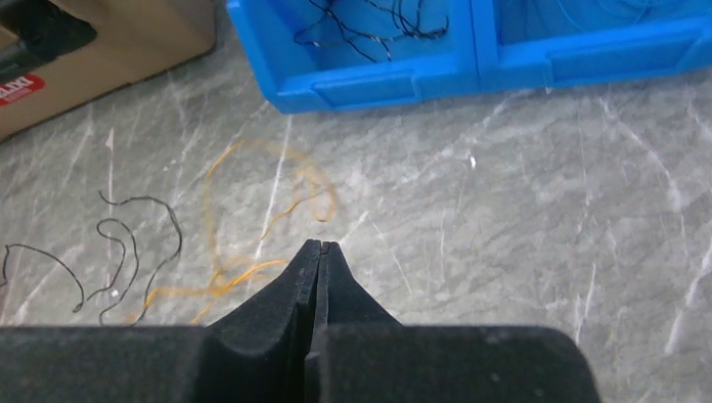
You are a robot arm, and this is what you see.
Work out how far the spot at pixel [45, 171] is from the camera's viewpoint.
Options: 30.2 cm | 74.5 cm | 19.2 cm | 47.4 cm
47.4 cm

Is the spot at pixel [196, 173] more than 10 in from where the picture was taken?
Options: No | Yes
Yes

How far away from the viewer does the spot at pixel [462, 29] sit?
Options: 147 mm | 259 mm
259 mm

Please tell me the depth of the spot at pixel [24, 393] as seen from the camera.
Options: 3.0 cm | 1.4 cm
3.0 cm

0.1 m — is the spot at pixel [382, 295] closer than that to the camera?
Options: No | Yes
No

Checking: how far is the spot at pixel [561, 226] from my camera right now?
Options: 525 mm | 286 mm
286 mm

